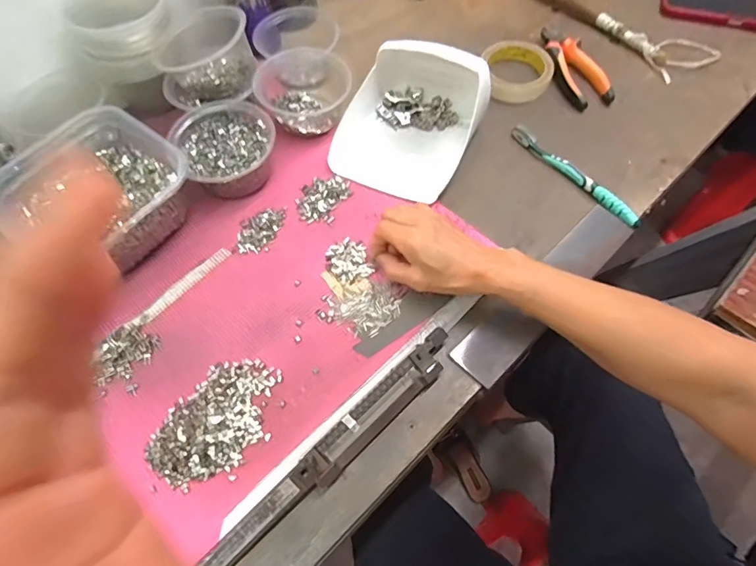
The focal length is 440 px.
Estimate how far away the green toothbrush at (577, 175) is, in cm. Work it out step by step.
Edges: (513, 129), (639, 224)
Real size across the view ~ 18.5 cm
Apparent size = sqrt((639 - 513)**2 + (224 - 129)**2) = 158 px
Distance from the camera = focal length * real size / apparent size = 440 * 18.5 / 158 = 51.5 cm
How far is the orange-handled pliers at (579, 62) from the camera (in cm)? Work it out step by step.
Edges: (541, 29), (587, 104)
Real size across the view ~ 11.9 cm
Apparent size = sqrt((587 - 541)**2 + (104 - 29)**2) = 88 px
Distance from the camera = focal length * real size / apparent size = 440 * 11.9 / 88 = 59.5 cm
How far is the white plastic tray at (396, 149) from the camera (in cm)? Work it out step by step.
Edges: (448, 45), (375, 189)
Real size across the view ~ 19.0 cm
Apparent size = sqrt((448 - 375)**2 + (189 - 45)**2) = 161 px
Distance from the camera = focal length * real size / apparent size = 440 * 19.0 / 161 = 51.9 cm
